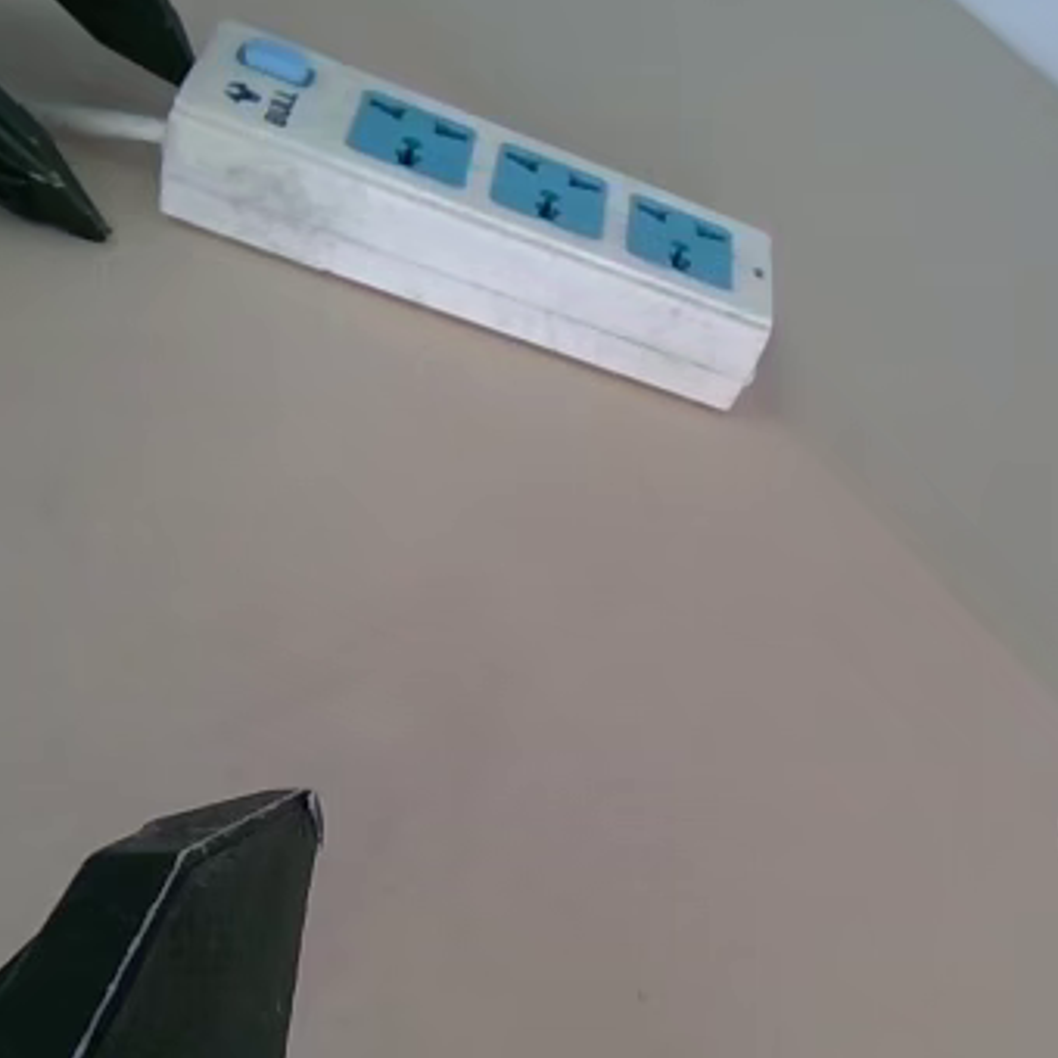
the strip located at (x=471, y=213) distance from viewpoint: 13 in
